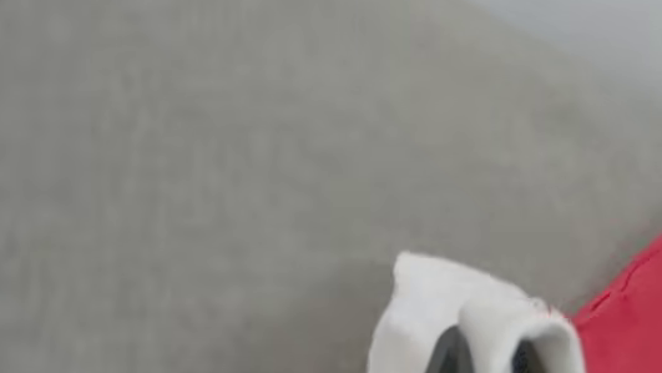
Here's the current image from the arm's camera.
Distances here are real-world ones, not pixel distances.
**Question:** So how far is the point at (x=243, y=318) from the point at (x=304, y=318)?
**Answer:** 0.6 in

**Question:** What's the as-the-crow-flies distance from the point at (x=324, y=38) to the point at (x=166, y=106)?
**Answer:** 2.7 in

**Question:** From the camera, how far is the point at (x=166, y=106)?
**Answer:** 7.3 in

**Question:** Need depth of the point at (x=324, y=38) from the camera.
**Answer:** 9.1 in

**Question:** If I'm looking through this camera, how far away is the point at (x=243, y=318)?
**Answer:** 6.1 in

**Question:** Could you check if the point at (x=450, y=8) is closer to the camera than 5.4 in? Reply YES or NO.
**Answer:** NO

